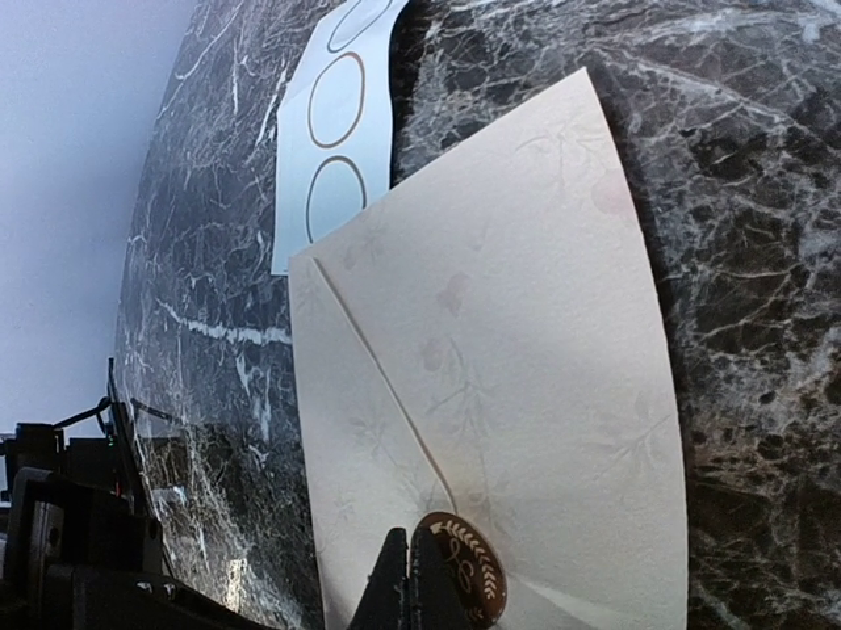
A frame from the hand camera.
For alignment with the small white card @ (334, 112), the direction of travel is left.
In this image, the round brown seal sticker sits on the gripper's right.
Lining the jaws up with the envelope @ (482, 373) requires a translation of 1.4 cm to the right and 3.9 cm up.
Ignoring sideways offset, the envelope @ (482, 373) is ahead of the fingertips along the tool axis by 1.3 cm.
